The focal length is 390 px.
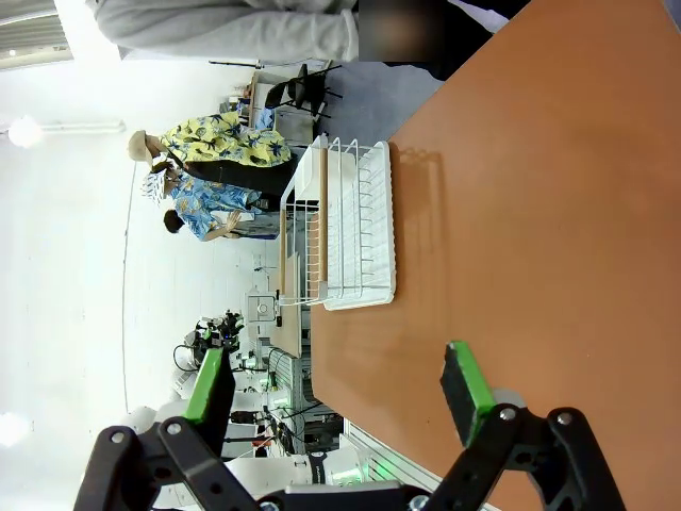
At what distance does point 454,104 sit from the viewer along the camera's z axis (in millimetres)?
526

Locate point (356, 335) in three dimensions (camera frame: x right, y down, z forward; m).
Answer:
(0.036, 0.166, 0.869)

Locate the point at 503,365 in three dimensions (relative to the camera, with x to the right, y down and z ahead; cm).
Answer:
(19.1, 12.0, 41.5)

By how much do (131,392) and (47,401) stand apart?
1.200m

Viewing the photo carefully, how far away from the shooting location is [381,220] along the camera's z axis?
76.0cm

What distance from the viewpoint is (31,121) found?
3.530 m

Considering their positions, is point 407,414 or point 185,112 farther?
point 185,112

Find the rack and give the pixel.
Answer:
(351,228)

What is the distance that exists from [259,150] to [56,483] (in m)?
4.923

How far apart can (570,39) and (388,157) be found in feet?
1.434

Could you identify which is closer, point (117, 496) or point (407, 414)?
point (117, 496)

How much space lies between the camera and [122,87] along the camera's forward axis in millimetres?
3634

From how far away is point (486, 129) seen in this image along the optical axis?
45.8cm

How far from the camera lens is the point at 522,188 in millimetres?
399

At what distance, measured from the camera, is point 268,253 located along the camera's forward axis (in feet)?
15.209

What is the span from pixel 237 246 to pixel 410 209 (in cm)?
408.4

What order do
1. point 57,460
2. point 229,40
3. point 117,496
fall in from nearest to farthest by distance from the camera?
point 117,496
point 229,40
point 57,460

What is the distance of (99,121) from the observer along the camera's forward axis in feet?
13.106
